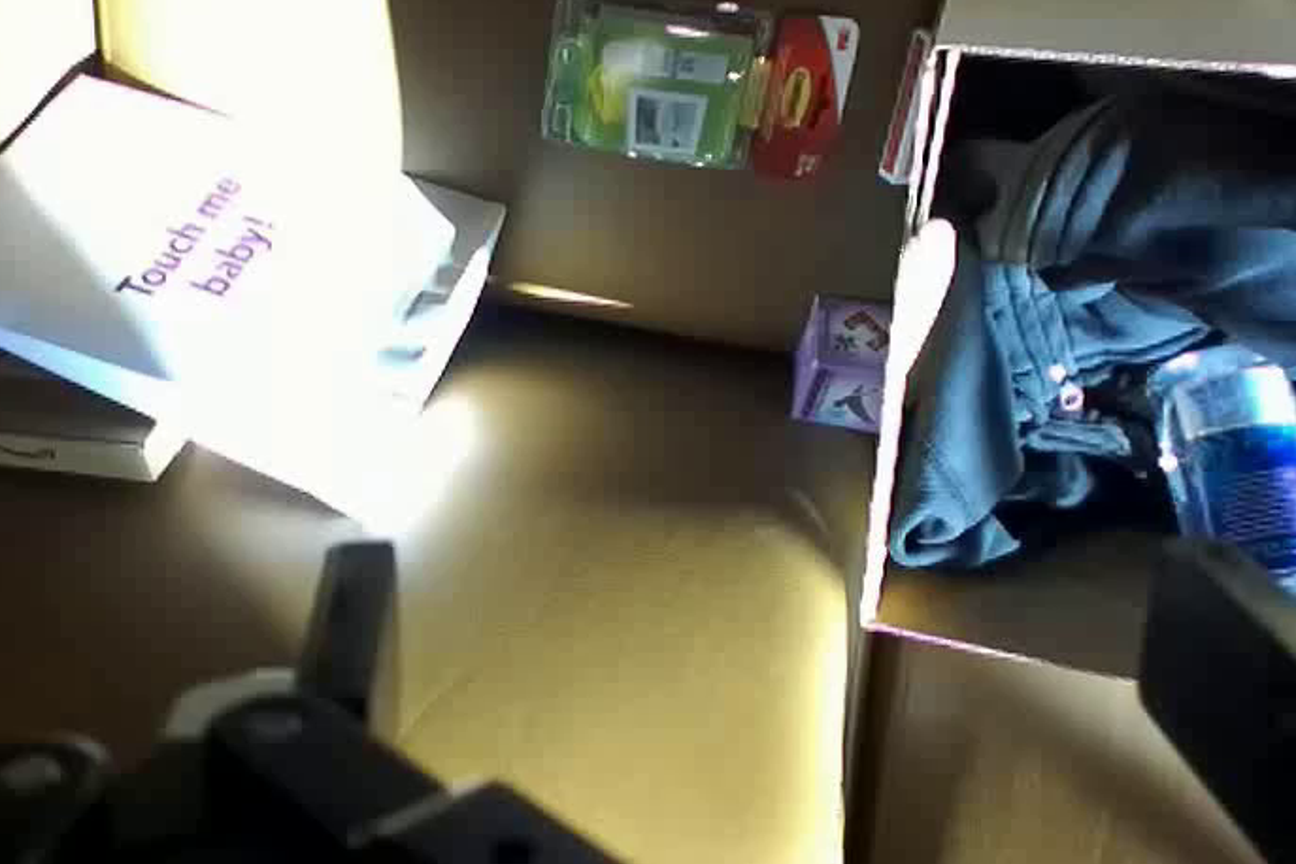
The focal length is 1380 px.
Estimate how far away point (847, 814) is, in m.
0.743
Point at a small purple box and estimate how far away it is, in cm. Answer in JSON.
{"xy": [842, 361], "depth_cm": 87.4}
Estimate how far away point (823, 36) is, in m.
0.793
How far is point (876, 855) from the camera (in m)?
0.713
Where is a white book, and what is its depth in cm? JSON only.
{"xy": [117, 219], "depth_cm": 83.8}
